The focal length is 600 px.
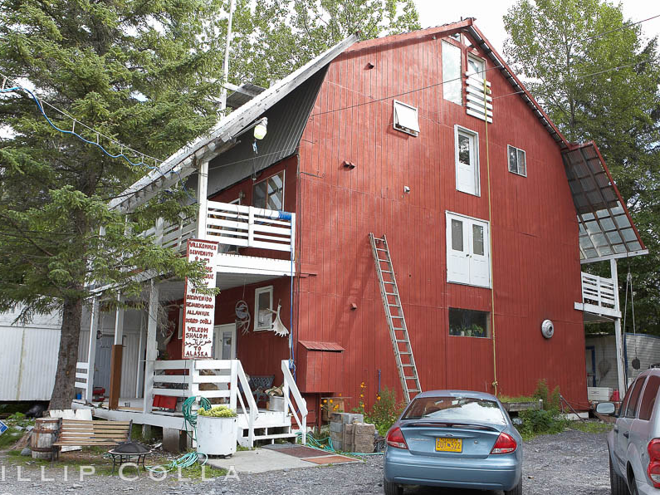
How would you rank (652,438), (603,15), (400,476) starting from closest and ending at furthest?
1. (652,438)
2. (400,476)
3. (603,15)

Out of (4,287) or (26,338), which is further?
(26,338)

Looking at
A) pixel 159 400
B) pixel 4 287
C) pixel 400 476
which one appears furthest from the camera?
pixel 159 400

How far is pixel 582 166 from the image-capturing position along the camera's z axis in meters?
20.6

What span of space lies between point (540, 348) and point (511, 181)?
17.5 ft

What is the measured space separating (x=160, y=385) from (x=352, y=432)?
22.2ft

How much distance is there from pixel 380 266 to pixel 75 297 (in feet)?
23.3

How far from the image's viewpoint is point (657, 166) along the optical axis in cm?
2813

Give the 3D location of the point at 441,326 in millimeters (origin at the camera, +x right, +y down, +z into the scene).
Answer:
(3011, 2144, 16070)

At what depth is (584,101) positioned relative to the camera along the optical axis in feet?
97.9

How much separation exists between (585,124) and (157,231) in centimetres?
2275

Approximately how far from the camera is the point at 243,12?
31.3 meters

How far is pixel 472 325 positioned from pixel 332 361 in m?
5.31

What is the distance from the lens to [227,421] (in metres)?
10.4

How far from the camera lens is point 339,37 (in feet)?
96.7

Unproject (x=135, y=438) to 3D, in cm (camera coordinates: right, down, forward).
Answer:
(-425, 420, 1317)

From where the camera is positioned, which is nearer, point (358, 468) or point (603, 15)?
point (358, 468)

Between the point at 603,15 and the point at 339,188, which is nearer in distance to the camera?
the point at 339,188

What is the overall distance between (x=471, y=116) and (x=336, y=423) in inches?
423

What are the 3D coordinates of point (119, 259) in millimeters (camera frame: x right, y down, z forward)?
(-4074, 235, 11686)

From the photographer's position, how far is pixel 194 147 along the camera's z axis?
1202cm

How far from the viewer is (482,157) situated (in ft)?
59.9

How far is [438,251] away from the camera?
16.6 metres
